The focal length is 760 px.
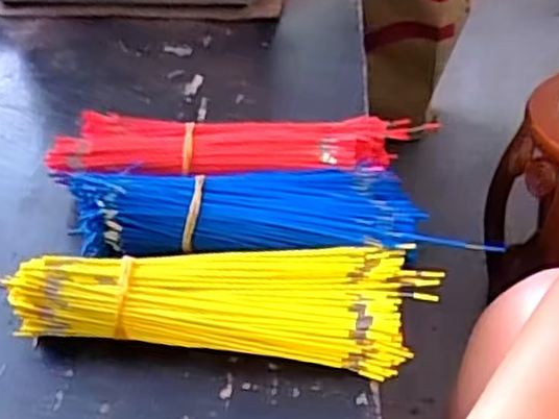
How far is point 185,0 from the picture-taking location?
864mm

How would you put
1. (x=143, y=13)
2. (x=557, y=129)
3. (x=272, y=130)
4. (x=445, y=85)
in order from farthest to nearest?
(x=445, y=85)
(x=557, y=129)
(x=143, y=13)
(x=272, y=130)

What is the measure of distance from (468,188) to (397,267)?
4.254 ft

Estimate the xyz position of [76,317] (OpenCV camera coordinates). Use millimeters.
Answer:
(-124, 66, 472)

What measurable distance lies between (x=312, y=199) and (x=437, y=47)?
39.16 inches

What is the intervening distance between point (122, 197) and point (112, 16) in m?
0.412

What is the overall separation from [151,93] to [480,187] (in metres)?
1.175

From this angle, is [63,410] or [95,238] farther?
[95,238]

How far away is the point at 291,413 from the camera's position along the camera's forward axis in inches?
17.40

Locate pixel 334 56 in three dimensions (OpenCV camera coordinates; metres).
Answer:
(0.055, -0.153, 0.763)

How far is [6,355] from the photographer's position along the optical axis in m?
0.483

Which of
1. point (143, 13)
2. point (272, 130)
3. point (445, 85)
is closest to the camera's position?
point (272, 130)

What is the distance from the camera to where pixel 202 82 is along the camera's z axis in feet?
2.469

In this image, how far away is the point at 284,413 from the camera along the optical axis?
44.3 cm

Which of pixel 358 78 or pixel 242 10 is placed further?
pixel 242 10

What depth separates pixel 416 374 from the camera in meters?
1.152

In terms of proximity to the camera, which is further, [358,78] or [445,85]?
[445,85]

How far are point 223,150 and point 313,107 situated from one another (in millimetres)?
155

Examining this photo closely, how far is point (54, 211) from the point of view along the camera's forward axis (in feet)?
1.930

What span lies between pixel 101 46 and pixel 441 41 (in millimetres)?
805

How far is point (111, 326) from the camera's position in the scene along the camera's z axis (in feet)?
1.547

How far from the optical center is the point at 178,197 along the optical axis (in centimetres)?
54.7

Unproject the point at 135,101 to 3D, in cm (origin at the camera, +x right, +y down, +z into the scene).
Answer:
(-13.7, -10.3, 73.3)
